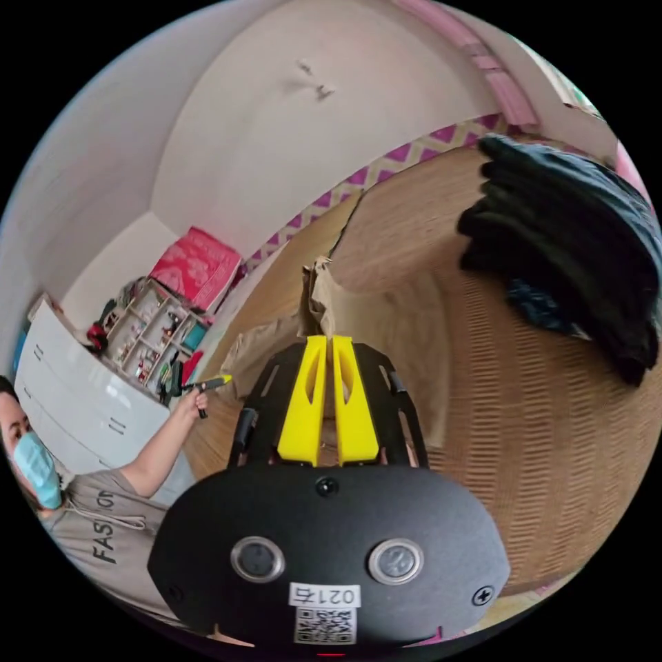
What's the z-distance of pixel (282,166) from the camera? (in centimeters) Number only.
155.0

Estimate how far from the lens pixel (289,241) is. (in centimeters) Number only.
212.2

what depth is pixel (214,336) at
(in centimeters) Number only.
182.5

